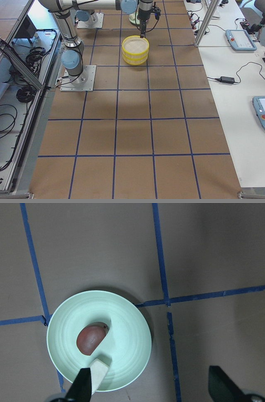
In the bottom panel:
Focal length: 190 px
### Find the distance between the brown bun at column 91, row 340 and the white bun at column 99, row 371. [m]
~0.077 meters

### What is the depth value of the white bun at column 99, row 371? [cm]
38.5 centimeters or so.

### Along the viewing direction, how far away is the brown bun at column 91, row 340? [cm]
35.4 centimeters, roughly.

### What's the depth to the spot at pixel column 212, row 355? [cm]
Around 39.7 centimeters.

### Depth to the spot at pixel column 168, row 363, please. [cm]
40.3 centimeters or so.

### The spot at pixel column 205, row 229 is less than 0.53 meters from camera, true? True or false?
true

